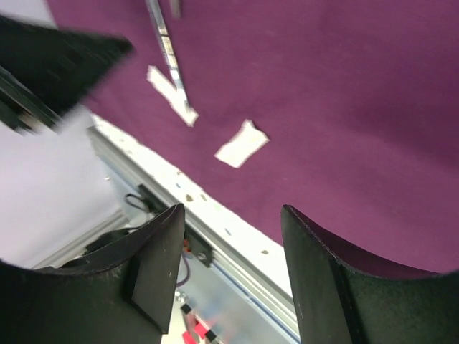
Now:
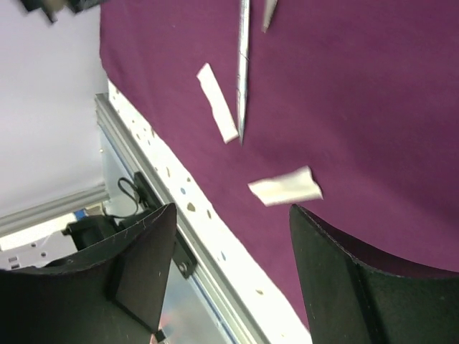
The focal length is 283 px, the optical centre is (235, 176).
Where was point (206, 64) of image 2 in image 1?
[150, 66]
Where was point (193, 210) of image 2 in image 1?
[192, 199]
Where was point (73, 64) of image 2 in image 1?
hidden
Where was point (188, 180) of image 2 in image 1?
[178, 173]
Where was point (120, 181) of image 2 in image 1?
[128, 197]
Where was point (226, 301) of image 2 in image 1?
[245, 273]
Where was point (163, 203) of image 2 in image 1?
[169, 205]
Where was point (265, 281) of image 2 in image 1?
[263, 239]
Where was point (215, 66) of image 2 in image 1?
[159, 64]
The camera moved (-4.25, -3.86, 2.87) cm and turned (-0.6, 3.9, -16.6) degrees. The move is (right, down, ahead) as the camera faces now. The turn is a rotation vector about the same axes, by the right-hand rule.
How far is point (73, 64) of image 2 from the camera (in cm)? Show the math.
Match in image 1: hidden, so can't triangulate
Estimated depth ≈ 48.3 cm
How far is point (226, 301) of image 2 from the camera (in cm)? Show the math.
Match in image 1: (245, 273)
Lens distortion: small
With the camera's turn undone = (245, 273) rotated by (0.6, -3.9, 16.6) degrees = (198, 266)
Shift in y = 266 - 301 = -35 px
Pixels from centre = 266 - 176 = 90 px
Depth = (focal length * move down - pixels from centre * move ahead) / shift = (283 * (-3.86) - 90 * 2.87) / (-35) = (-1092.38 - 258.3) / (-35) = -1350.68 / (-35) = 38.6 cm
